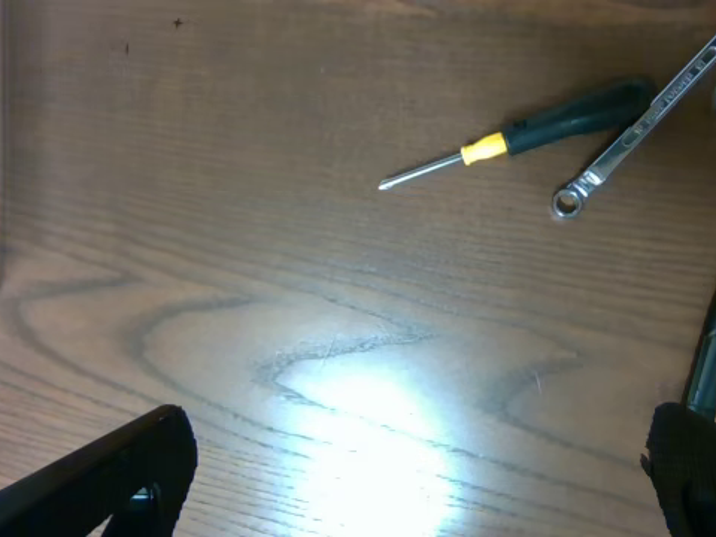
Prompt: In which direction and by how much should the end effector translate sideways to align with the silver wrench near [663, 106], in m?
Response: Right by 0.128 metres

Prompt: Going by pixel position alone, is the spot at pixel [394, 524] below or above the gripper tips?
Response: Below

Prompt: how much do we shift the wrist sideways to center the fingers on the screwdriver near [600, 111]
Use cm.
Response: Right by 9.5 centimetres

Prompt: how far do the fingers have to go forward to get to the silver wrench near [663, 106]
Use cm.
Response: Around 18.9 centimetres

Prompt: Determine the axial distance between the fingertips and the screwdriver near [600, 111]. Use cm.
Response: Around 18.6 centimetres

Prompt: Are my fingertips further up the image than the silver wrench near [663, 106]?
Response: No

